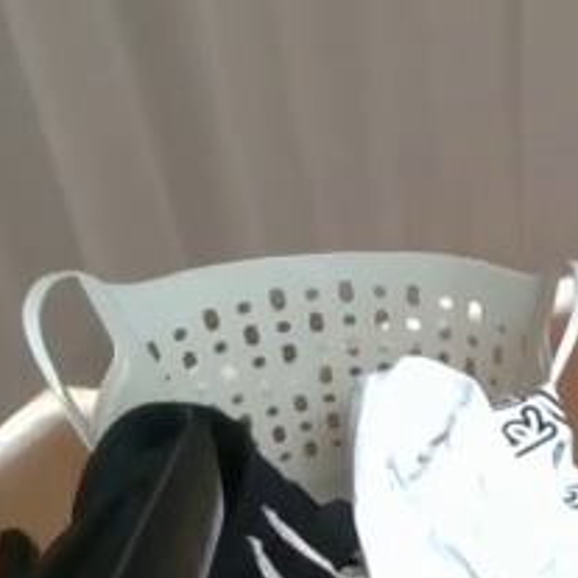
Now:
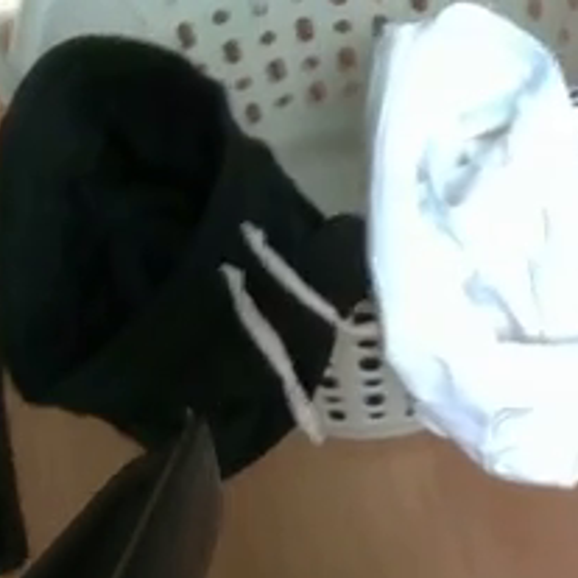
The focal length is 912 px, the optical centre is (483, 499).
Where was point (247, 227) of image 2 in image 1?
[265, 508]
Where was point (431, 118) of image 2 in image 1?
[393, 432]
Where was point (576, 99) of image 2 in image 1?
[495, 406]
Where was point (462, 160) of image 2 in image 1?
[420, 459]
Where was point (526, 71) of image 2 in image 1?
[459, 395]
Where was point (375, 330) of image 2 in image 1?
out of view
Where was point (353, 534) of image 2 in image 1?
out of view
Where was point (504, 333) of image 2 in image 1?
out of view
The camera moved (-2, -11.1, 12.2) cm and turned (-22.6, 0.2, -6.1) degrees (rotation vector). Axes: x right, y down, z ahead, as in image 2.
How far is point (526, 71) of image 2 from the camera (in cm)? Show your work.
Match in image 1: (459, 395)
Lens distortion: small
With the camera's turn undone = (459, 395) rotated by (22.6, -0.2, 6.1) degrees = (486, -11)
Shift in y = -11 - 71 = -82 px
Pixels from centre = -11 - 499 = -510 px
Depth = (focal length * move down - pixels from centre * move ahead) / shift = (912 * (-11.1) - (-510) * 12.2) / (-82) = (-10123.2 - (-6222)) / (-82) = -3901.2 / (-82) = 47.6 cm
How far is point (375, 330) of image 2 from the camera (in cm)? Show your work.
Match in image 1: out of view, so can't triangulate
Estimated depth ~ 48.8 cm
